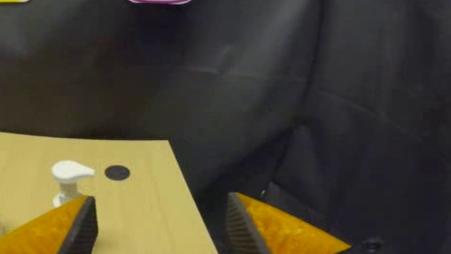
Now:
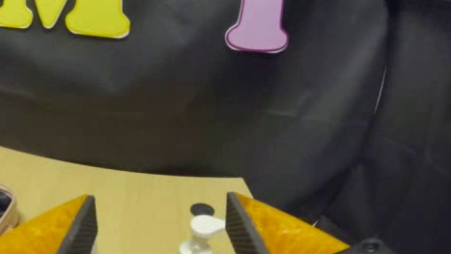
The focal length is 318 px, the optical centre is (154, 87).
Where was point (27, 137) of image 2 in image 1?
out of view
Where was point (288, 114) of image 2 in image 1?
[209, 70]
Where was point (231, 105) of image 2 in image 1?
[145, 63]
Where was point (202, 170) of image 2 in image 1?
[122, 133]
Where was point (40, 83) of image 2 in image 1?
out of view
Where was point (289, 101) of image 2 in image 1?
[208, 57]
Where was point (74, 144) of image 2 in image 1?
out of view
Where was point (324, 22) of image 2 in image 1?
out of view
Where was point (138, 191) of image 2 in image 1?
[59, 155]
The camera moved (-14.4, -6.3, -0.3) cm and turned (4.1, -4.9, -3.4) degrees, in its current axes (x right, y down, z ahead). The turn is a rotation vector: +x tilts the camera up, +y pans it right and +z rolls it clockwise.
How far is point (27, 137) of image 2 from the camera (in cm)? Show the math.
Match in image 1: out of view, so can't triangulate
Estimated depth ~ 82.0 cm
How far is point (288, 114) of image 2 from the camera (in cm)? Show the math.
Match in image 1: (209, 70)
Lens distortion: too large to triangulate
Estimated depth ~ 77.4 cm
